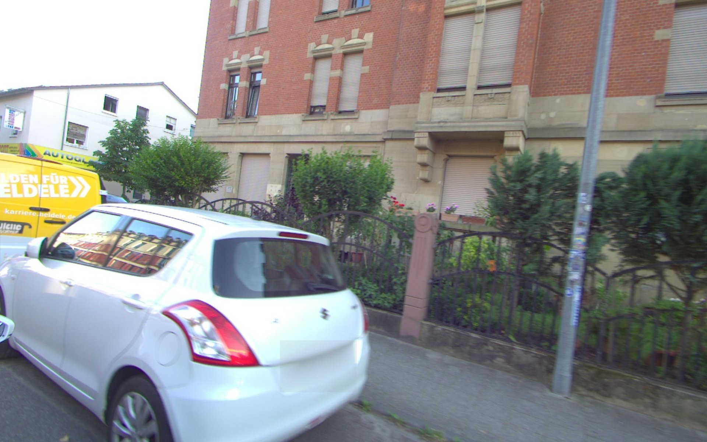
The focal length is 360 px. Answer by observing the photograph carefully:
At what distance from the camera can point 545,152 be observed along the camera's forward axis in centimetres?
437

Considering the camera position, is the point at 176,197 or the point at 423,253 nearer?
the point at 423,253

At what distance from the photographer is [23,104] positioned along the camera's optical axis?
87.8 ft

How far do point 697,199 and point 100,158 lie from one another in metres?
33.2

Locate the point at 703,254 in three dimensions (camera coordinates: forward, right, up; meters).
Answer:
(3.68, 3.53, -0.23)

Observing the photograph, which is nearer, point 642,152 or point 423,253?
point 642,152

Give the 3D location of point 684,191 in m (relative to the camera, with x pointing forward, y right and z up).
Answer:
(3.63, 3.28, 0.38)

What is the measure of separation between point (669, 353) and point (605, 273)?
170 cm

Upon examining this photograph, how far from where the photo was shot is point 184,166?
301 inches

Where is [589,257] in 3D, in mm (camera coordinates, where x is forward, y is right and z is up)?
(3900, 2514, -271)

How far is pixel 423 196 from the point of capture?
11.0 meters

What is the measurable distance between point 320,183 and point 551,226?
335 cm

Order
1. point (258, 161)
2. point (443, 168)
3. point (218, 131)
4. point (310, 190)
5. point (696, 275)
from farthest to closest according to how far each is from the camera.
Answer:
point (218, 131) → point (258, 161) → point (443, 168) → point (310, 190) → point (696, 275)

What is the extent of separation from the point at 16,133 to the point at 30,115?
362 cm

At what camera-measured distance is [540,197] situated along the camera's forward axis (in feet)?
14.4

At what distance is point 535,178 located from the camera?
4770 millimetres

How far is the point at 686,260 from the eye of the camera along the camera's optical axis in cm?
394

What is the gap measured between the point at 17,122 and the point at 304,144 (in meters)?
26.0

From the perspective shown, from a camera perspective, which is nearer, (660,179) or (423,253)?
(660,179)

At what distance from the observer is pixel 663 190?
3672 mm

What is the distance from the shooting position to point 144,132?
28097 mm

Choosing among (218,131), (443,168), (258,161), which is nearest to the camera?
(443,168)

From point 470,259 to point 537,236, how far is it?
284 centimetres
